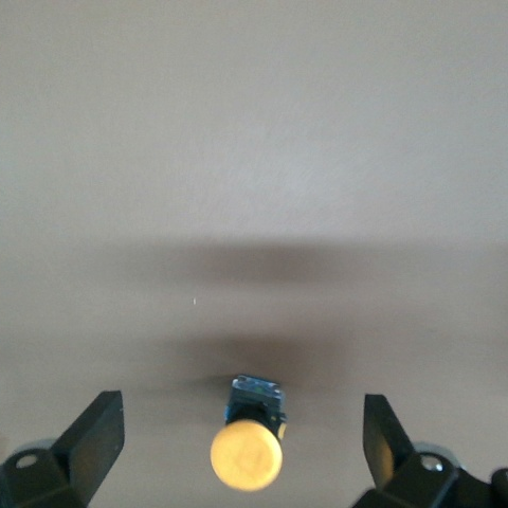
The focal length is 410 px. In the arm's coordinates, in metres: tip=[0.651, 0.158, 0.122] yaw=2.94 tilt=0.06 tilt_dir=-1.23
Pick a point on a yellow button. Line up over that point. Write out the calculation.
Yellow button: at (248, 453)
Where the gripper would land: (262, 329)
Offset right in the picture ~ -0.005 m
Offset up in the picture ~ -0.048 m
Picture right, in the arm's axes = (cos(yaw), sin(yaw)) = (cos(2.94), sin(2.94)) = (-0.980, 0.200)
Picture up, in the arm's axes = (-sin(yaw), cos(yaw)) = (-0.200, -0.980)
Move = offset right * picture right + offset up * picture up = -0.005 * (-0.980, 0.200) + (-0.048) * (-0.200, -0.980) = (0.015, 0.046) m
Goal = tip + move = (0.651, 0.158) + (0.015, 0.046) = (0.666, 0.204) m
Distance to move = sqrt(0.015**2 + 0.046**2) = 0.048 m
Lined up already (within 0.02 m)? 0.048 >= 0.02, so no
